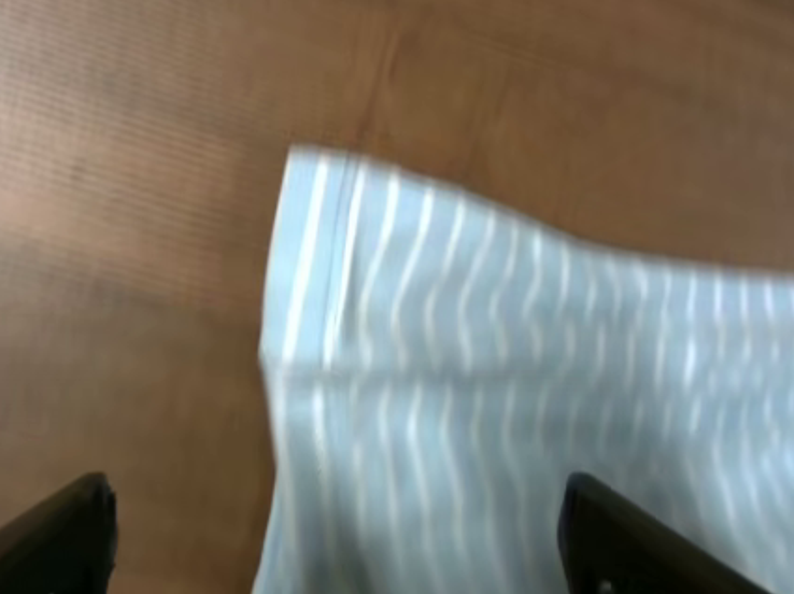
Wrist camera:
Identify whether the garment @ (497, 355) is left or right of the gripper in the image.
Right.
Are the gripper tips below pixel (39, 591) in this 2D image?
No.
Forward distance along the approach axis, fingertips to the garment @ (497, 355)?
Approx. 9.5 cm.
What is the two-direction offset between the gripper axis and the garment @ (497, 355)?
Right: 5.0 cm, down: 3.3 cm.
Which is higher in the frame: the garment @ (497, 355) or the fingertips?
The garment @ (497, 355).
